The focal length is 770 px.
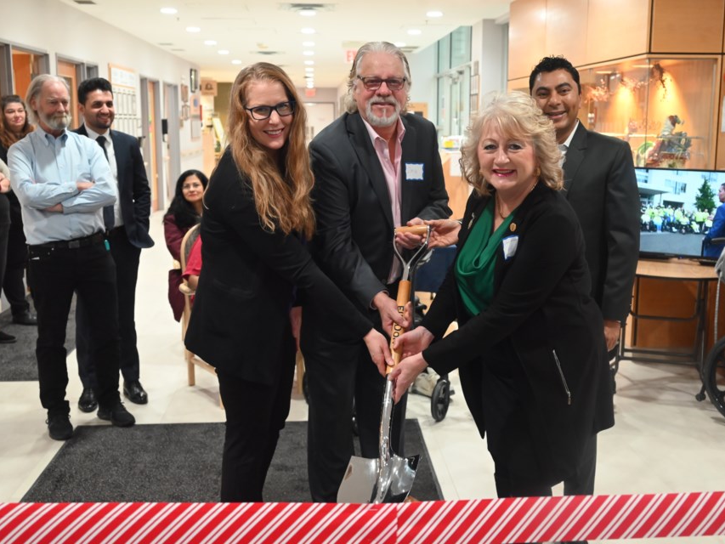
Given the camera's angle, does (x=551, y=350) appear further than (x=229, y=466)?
No

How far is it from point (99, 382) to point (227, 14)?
266 inches

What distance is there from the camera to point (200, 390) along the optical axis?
14.5 feet

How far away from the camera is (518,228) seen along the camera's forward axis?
1.80 meters

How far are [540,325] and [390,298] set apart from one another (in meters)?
0.61

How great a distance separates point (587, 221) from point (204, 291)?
1.19 m

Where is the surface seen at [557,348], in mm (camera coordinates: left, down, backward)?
(-466, 181, -1836)

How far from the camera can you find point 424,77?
15.0 metres

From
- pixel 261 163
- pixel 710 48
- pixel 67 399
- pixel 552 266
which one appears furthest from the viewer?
pixel 710 48

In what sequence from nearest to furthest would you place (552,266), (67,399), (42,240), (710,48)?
(552,266), (42,240), (67,399), (710,48)

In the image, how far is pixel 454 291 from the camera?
2.02 metres

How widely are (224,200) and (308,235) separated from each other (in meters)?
0.28

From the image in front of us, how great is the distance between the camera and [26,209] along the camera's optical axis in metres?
3.44

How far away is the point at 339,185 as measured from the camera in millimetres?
2359

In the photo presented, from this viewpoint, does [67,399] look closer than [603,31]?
Yes

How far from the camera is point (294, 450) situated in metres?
3.53

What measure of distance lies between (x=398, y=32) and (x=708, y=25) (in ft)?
23.2

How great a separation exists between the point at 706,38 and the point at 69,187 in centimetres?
397

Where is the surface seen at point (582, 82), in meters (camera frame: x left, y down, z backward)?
(-1.72, -1.48, -6.01)

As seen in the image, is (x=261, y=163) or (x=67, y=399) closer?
(x=261, y=163)

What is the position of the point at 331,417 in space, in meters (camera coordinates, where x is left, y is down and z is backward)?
(0.10, 0.46, -2.46)

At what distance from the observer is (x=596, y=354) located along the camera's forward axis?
1.90m

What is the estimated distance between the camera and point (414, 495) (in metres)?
3.06
